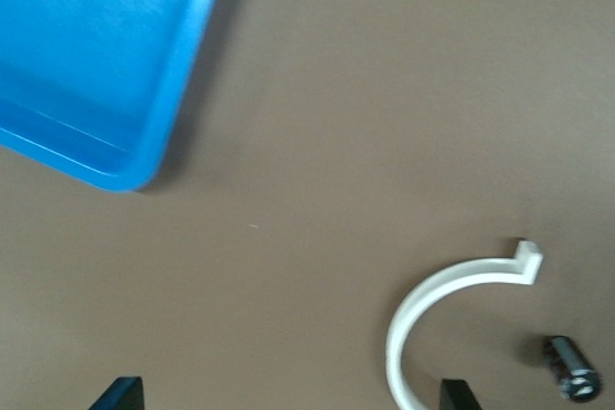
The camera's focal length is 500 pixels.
Measured against the capacitor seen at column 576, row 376, the blue tray seen at column 55, row 13 falls to the left in the image.
Vertical direction of the capacitor from the blue tray seen at column 55, row 13 in the frame: down
